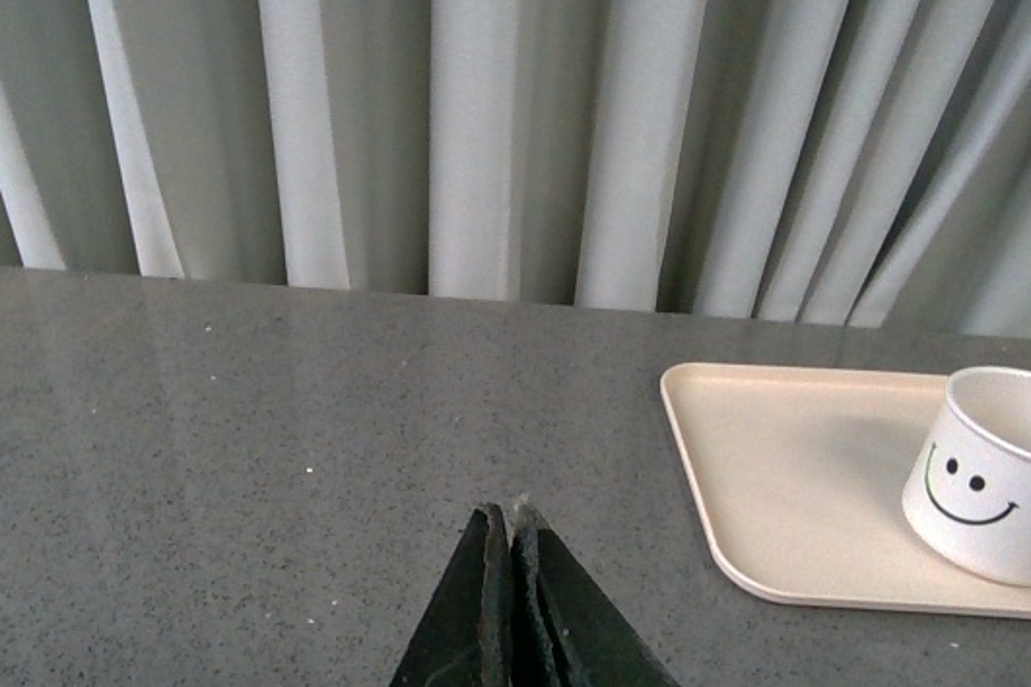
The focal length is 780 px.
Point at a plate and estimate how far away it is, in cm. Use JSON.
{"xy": [797, 453], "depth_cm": 50.6}
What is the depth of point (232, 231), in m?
0.704
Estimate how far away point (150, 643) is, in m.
0.365
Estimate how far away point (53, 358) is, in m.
0.587
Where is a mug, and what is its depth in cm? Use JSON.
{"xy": [979, 491], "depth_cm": 39.2}
